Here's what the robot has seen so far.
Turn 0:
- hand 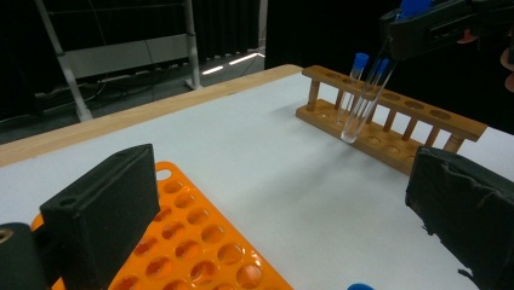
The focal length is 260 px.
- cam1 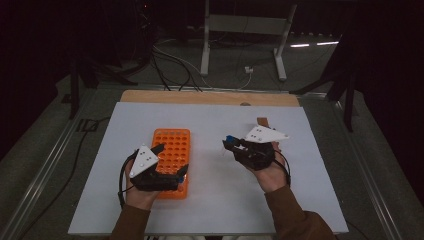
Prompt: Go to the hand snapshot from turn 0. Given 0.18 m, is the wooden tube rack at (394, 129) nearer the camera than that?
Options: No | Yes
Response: No

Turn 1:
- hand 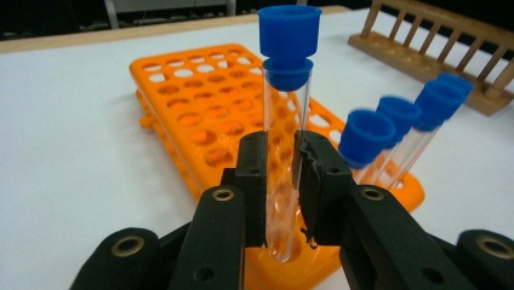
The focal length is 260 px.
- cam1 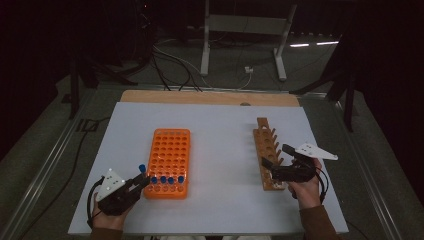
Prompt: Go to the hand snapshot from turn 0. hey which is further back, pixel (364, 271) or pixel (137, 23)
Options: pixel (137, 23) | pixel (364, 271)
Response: pixel (137, 23)

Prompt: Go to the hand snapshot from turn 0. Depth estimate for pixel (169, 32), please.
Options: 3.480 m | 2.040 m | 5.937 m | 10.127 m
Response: 2.040 m

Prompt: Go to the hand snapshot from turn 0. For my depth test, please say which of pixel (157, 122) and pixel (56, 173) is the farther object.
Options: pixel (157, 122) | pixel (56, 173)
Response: pixel (157, 122)

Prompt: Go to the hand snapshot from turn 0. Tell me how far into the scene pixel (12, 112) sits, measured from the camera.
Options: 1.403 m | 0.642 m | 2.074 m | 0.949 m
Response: 1.403 m

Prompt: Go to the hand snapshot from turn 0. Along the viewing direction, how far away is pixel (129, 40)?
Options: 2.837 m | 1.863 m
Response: 1.863 m

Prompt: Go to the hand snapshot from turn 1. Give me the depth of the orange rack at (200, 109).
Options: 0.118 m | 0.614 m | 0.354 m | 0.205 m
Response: 0.205 m

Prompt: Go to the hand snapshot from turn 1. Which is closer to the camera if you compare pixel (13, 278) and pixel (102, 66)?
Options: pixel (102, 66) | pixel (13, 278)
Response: pixel (13, 278)

